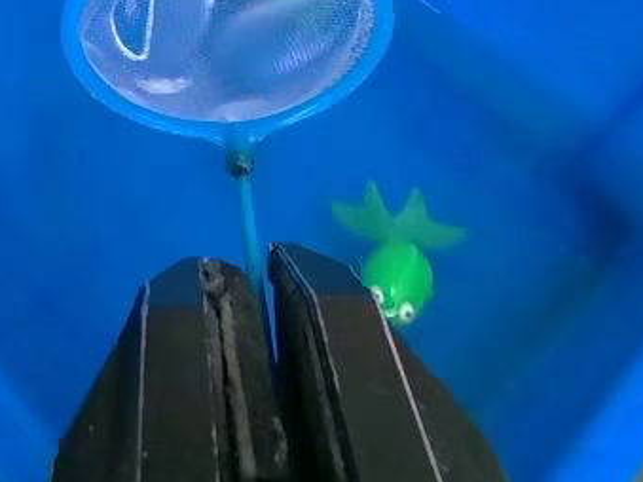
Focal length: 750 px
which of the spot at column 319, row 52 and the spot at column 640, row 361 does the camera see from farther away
the spot at column 319, row 52
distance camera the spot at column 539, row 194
around 227 mm
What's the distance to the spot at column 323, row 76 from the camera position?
around 165 mm
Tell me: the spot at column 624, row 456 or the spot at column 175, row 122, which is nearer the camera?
the spot at column 624, row 456
